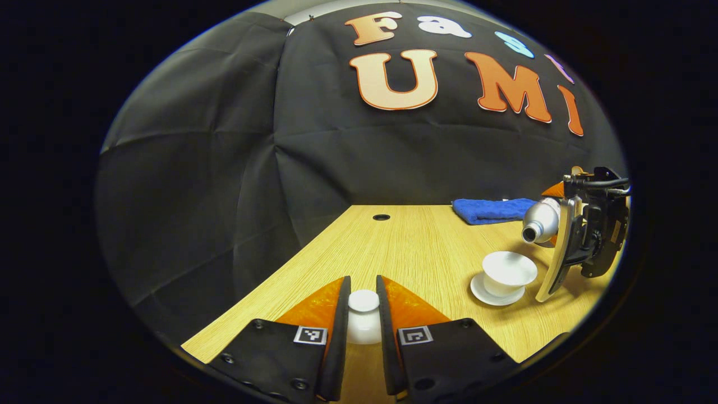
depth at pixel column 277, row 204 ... 60.9 centimetres
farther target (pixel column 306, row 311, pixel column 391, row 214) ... pixel column 391, row 214
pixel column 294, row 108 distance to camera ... 53.4 centimetres
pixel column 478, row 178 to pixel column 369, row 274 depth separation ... 25.6 centimetres
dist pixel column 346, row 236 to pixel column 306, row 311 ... 35.9 centimetres
